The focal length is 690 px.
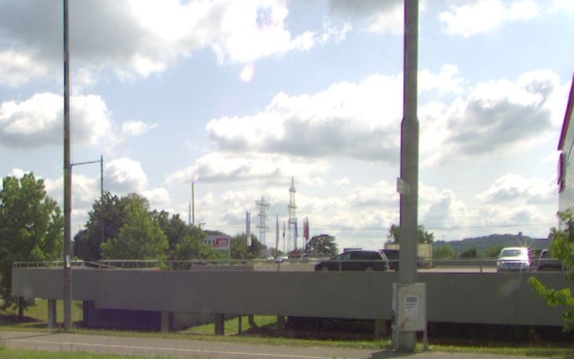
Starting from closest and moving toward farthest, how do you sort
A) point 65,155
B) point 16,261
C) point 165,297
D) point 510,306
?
1. point 65,155
2. point 510,306
3. point 165,297
4. point 16,261

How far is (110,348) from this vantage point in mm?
13882

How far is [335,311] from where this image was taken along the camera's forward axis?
1999 cm

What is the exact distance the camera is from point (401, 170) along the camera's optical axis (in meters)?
14.0

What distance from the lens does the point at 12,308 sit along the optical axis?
133ft

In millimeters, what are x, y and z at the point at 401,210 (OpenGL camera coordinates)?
(2124, -613, -14040)

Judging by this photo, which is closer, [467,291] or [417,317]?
[417,317]

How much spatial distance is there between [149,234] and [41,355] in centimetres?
3910

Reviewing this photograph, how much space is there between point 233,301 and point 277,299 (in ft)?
4.52

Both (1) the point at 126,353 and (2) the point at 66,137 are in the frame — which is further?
(2) the point at 66,137

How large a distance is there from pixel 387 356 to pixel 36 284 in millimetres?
20302

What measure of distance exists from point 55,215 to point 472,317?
26.8 m

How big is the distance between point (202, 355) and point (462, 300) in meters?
8.71

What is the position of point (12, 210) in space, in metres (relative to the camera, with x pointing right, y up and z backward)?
(-16.25, -1.54, -39.13)

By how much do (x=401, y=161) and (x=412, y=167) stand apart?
237 mm

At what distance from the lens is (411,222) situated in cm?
1391

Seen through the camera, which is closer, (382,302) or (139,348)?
(139,348)

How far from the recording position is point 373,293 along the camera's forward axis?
19.8m

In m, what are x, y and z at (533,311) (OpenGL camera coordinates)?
(5.96, -3.23, -18.57)

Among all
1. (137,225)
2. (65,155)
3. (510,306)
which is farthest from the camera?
(137,225)

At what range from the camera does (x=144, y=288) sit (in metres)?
21.9

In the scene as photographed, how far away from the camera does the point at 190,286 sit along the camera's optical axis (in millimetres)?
21403

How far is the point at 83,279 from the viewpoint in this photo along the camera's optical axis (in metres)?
27.6
